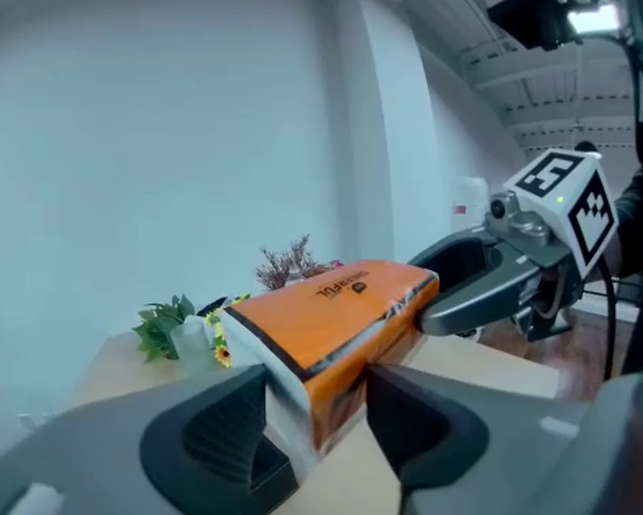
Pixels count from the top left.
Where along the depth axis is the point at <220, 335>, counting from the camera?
398mm

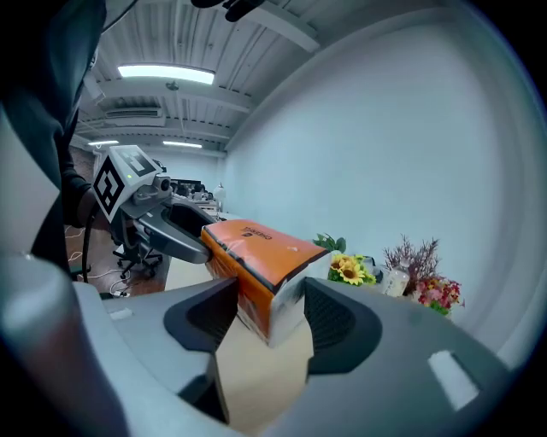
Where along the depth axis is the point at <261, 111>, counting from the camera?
1963mm

